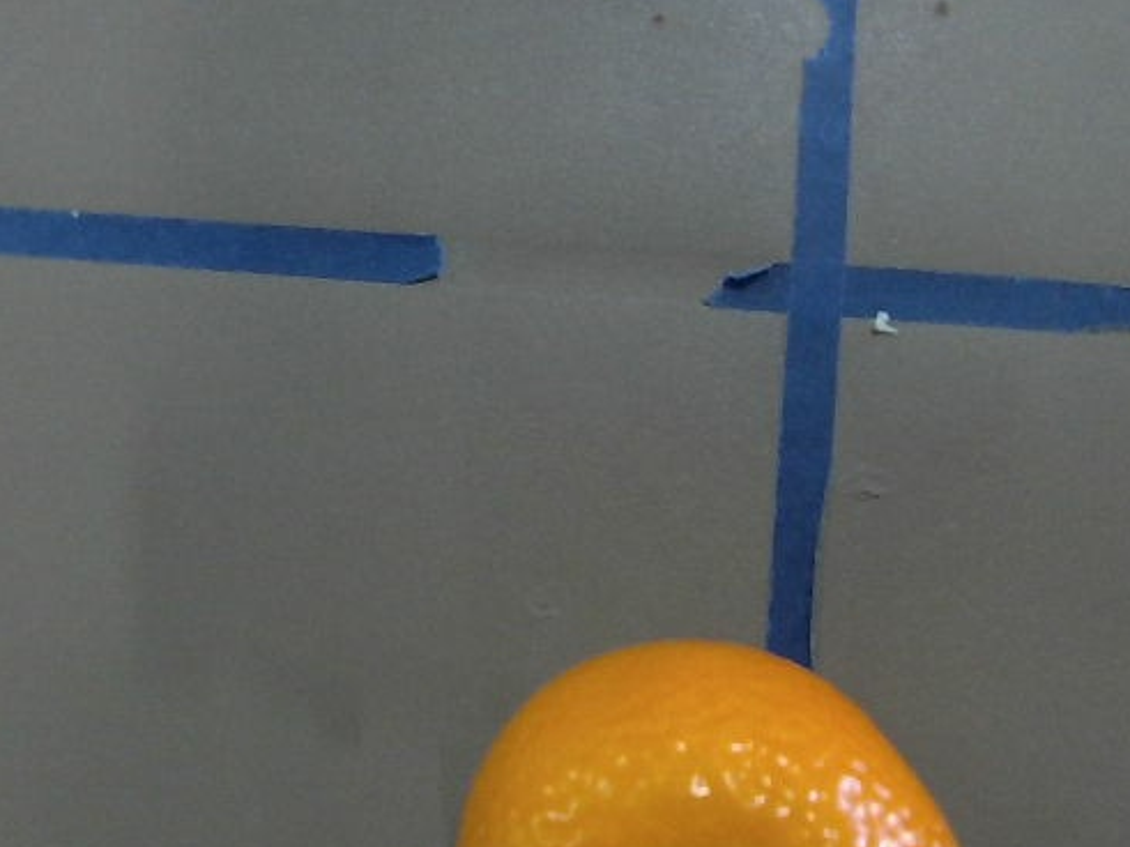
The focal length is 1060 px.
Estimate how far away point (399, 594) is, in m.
0.201
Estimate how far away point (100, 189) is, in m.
0.215
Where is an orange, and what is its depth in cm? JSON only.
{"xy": [666, 760], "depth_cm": 15.7}
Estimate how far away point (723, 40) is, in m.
0.211
